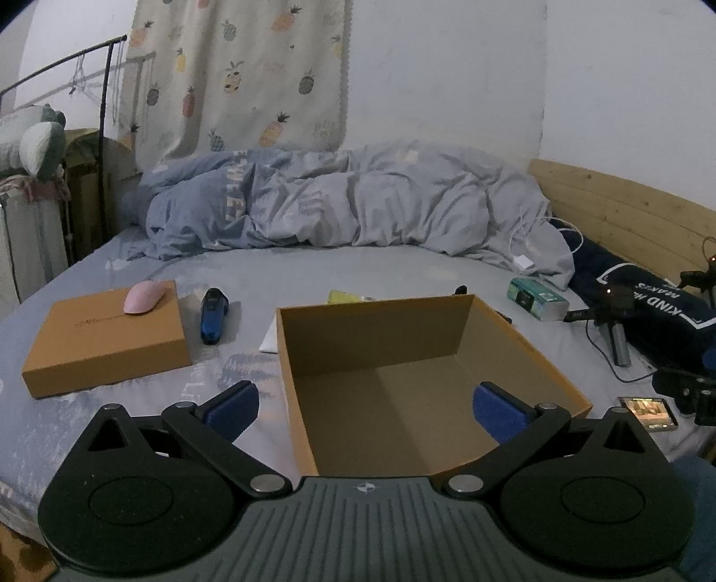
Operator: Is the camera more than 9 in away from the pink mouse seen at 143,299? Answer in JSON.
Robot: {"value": true}
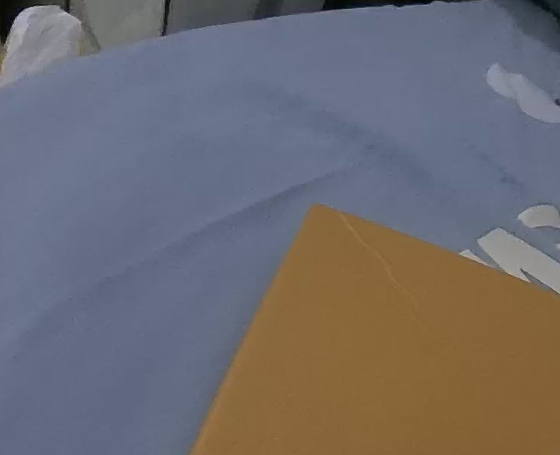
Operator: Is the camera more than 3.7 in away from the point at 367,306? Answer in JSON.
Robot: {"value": true}
